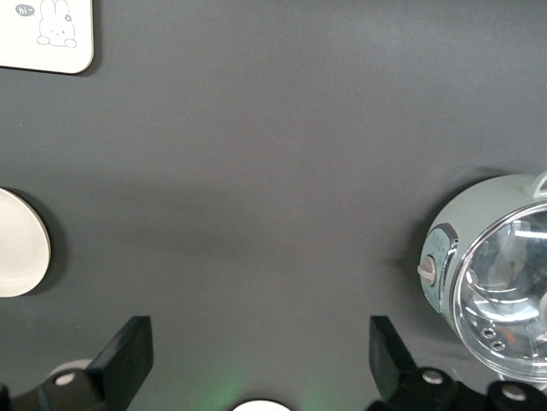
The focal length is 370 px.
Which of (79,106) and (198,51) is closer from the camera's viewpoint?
(198,51)

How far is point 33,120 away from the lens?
57.2cm

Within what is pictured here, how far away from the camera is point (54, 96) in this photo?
558 mm

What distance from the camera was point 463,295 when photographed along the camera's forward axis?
49.1cm

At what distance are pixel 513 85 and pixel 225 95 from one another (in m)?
0.399

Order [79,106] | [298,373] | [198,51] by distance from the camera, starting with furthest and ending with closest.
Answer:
[298,373] → [79,106] → [198,51]

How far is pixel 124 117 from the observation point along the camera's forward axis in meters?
0.557

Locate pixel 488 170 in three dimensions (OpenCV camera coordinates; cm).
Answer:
(31.2, -5.1, 52.9)

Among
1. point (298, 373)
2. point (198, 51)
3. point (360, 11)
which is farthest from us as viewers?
point (298, 373)

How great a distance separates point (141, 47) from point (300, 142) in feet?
0.870

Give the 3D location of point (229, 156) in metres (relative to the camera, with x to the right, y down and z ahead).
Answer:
(-0.065, -0.074, 0.559)

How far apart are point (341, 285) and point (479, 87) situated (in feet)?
1.160

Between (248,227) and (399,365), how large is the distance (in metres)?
0.481

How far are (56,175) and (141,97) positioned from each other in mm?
196

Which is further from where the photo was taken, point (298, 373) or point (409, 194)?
point (298, 373)

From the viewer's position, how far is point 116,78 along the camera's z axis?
21.30 inches

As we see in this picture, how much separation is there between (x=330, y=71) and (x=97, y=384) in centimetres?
48.2

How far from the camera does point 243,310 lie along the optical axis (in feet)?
2.075

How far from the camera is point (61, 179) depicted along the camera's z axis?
595mm

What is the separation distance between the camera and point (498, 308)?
545 mm

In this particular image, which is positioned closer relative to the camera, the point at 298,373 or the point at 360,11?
the point at 360,11

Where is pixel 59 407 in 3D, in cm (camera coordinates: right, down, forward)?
(-5.6, 5.2, 9.7)

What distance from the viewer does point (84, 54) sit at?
532 mm
